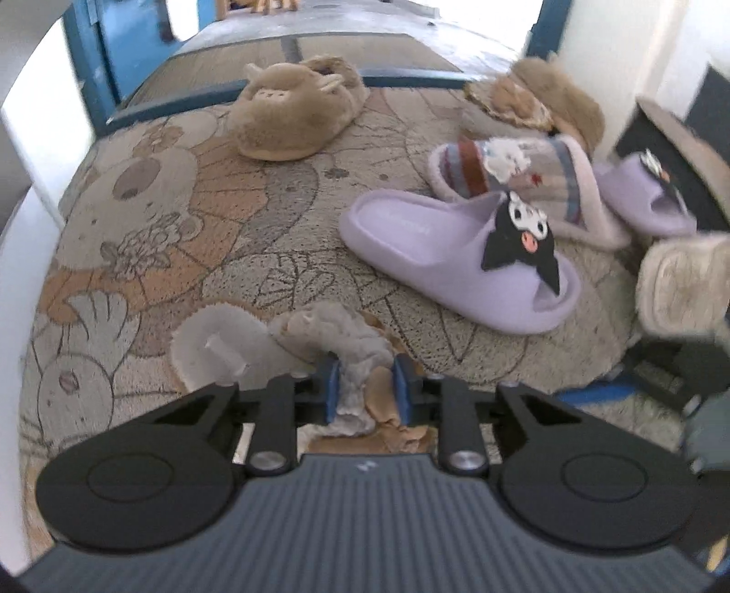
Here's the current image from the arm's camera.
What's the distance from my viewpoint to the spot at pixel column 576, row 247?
Around 33.2 centimetres.
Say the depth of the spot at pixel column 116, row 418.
The spot at pixel column 116, row 418 sits about 19.2 centimetres away.
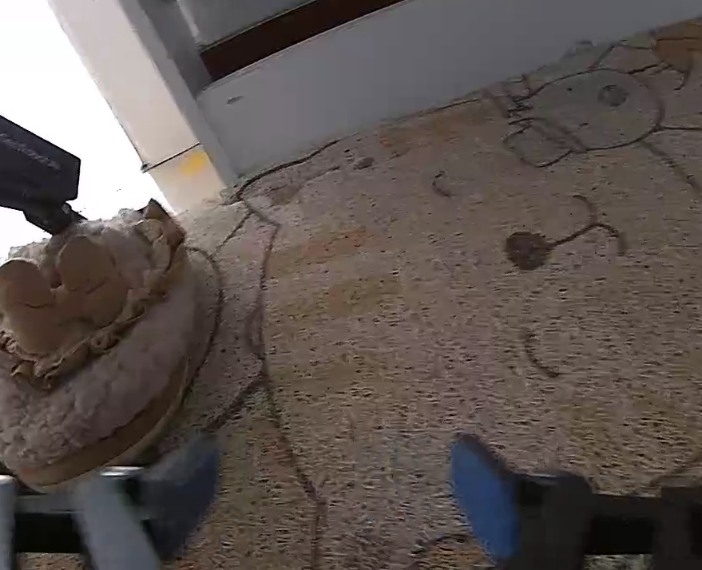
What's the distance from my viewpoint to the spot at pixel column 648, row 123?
Around 32.1 centimetres.
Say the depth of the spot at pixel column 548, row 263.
The spot at pixel column 548, row 263 sits about 27.1 centimetres away.
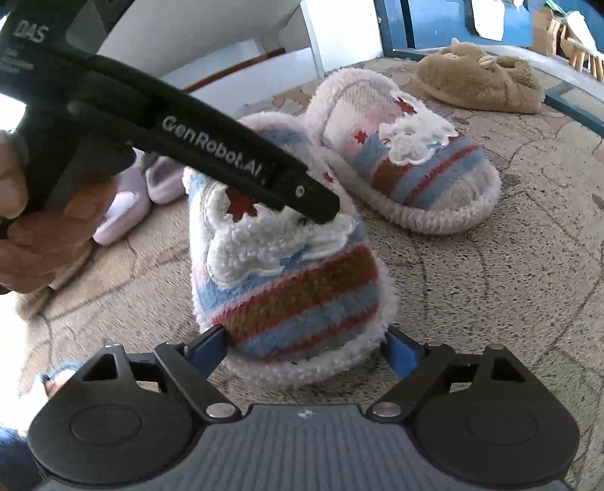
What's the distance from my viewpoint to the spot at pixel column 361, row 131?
Around 20.1 centimetres.
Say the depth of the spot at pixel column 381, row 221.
The spot at pixel column 381, row 221 sits about 22.9 centimetres away.
